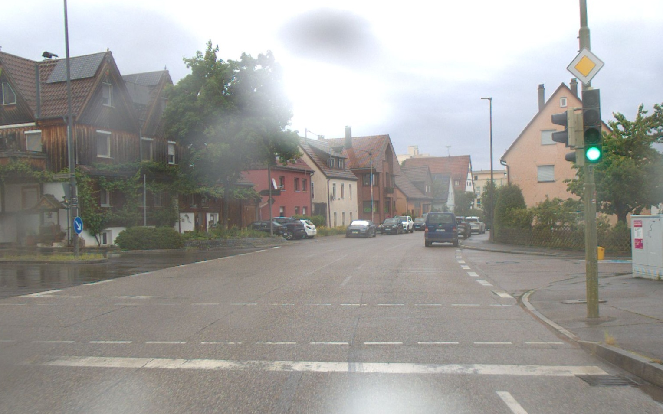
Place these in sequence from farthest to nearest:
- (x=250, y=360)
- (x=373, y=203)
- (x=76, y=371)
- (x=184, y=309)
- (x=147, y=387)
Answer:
(x=373, y=203) > (x=184, y=309) > (x=250, y=360) > (x=76, y=371) > (x=147, y=387)

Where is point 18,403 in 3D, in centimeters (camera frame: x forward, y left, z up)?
(599, 264, -158)

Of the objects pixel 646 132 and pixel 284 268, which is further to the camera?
pixel 646 132

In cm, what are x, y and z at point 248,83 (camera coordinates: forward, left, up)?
(3931, 461, 655)

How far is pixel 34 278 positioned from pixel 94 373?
3223cm

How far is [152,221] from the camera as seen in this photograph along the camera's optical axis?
1616 inches

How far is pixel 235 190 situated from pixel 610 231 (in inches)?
1037

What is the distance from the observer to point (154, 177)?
40.6 meters

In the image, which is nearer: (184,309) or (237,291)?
(184,309)

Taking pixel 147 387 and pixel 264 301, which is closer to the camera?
pixel 147 387

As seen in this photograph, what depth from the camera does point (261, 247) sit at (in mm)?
37823

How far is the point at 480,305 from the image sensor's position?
13.0m

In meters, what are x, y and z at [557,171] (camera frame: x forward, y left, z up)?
(51.98, -16.95, 2.58)

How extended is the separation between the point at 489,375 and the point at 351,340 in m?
2.63

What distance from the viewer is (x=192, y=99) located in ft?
125

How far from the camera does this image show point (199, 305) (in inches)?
509

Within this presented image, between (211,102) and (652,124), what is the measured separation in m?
23.9

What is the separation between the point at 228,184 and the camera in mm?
40700

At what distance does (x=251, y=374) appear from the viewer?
714 cm

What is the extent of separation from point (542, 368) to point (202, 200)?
40.1m

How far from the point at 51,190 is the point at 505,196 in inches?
962

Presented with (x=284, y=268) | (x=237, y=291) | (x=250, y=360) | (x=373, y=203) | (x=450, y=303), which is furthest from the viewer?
(x=373, y=203)

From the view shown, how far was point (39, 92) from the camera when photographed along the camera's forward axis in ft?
123
